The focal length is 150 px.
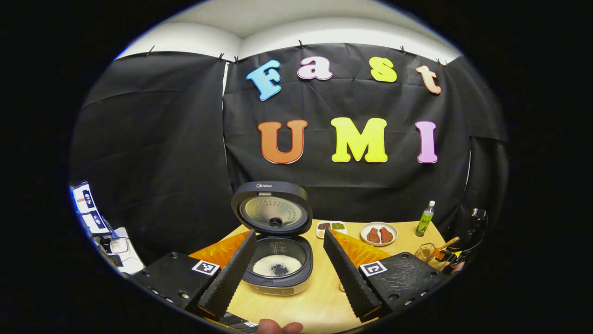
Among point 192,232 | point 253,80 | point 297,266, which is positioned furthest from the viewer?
point 253,80

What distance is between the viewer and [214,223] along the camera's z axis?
847 millimetres

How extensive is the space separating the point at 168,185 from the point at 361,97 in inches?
48.46

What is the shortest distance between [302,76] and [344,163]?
0.664 meters

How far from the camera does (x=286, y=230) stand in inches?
16.10

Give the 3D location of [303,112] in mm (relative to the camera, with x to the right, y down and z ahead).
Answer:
(50, -378, 822)

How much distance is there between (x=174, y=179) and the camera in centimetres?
63.7

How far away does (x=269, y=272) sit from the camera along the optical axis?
0.335 meters

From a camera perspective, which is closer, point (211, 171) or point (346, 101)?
point (346, 101)

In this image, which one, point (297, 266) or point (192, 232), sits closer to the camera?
point (297, 266)

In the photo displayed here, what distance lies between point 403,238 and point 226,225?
3.627 ft

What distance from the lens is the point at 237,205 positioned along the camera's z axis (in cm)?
34.5

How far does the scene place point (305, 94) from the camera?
796 millimetres

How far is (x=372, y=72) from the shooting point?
612mm

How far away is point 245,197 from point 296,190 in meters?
0.120

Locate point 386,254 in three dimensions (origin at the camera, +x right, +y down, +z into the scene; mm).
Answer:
(72, 76, 79)

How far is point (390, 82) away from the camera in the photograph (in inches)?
23.54
